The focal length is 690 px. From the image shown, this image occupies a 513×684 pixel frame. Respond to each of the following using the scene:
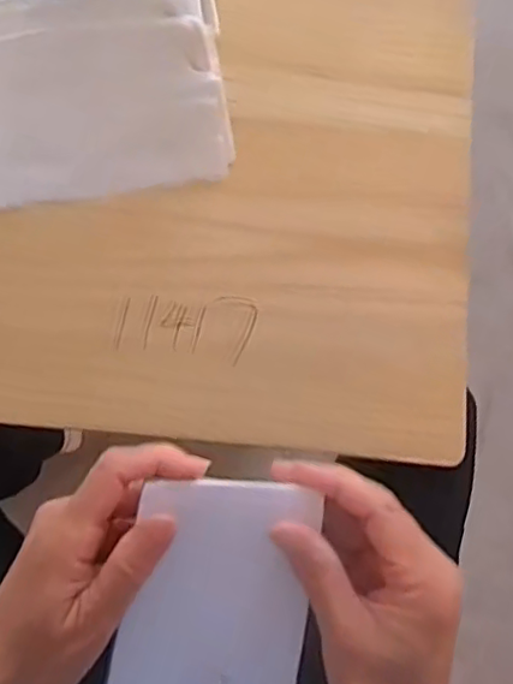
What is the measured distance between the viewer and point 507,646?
1.040m

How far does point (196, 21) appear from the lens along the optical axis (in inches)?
22.35

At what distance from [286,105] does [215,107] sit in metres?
0.074

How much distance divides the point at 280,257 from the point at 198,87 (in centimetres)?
17.1

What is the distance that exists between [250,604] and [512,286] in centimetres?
84.2

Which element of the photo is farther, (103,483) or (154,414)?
(154,414)

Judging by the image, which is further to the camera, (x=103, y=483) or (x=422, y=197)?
(x=422, y=197)

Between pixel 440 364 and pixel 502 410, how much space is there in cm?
51.5

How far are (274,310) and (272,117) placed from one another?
18.5 centimetres

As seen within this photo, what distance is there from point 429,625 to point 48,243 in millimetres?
456

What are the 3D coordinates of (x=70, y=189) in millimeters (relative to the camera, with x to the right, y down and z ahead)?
(-171, -141, 622)

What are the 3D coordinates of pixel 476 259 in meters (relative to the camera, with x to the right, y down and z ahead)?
(0.334, -0.127, 1.021)

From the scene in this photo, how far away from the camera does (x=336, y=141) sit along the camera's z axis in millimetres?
630

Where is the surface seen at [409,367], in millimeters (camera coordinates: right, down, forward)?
(133, 20, 599)

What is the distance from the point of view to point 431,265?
24.06 inches

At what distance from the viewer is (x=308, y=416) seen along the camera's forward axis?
1.976 ft

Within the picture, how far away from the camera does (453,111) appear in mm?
625

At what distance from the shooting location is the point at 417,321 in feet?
1.986

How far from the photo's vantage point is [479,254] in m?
1.019

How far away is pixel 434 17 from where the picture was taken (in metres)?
0.610
